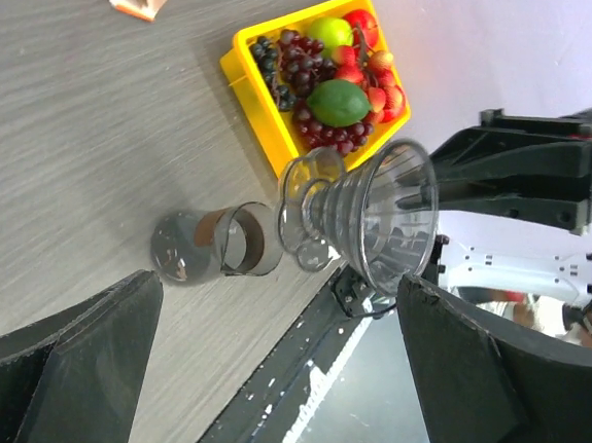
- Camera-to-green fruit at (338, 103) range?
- 56.8 centimeters
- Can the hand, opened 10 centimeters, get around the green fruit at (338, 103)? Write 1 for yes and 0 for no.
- 1
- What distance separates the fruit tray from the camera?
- 52.8 centimeters
